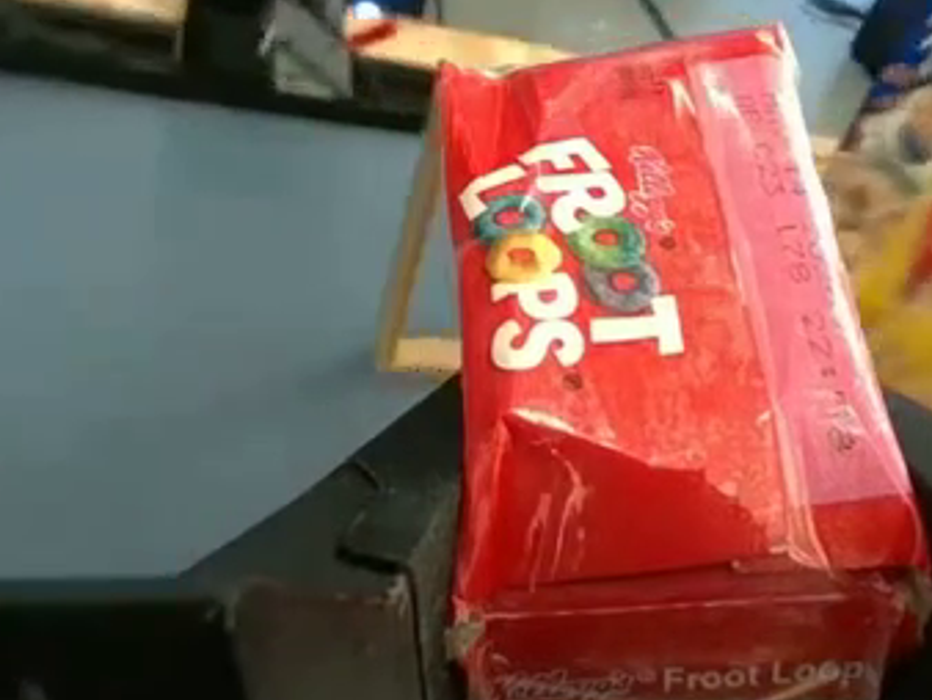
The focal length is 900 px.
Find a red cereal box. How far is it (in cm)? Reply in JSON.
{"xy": [690, 566], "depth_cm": 7.0}
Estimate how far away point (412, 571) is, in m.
0.062
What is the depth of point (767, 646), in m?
0.073
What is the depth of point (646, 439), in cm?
7.6
